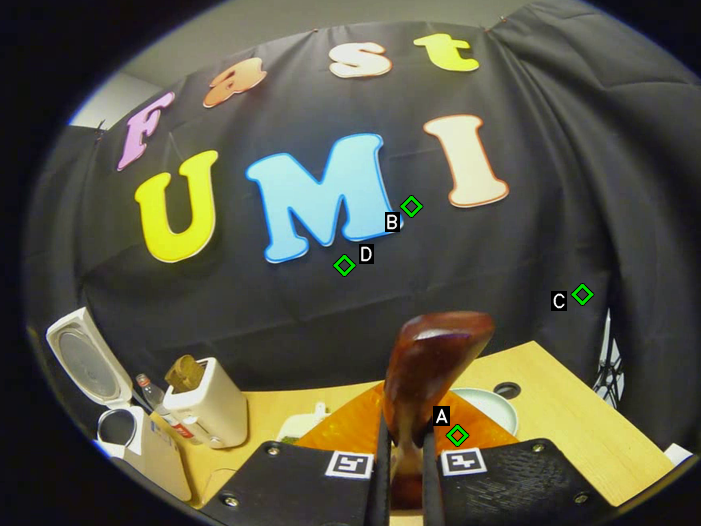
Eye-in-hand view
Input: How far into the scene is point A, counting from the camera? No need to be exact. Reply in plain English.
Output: I'd say 7 centimeters.
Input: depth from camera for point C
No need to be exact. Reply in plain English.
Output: Point C sits about 46 centimeters away.
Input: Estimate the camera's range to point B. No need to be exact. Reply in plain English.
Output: It's about 58 centimeters away.
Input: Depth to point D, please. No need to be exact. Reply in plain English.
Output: Somewhere near 59 centimeters.
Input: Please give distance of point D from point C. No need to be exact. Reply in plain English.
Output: Around 63 centimeters.
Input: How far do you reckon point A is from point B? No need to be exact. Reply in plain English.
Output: Roughly 56 centimeters in a straight line.
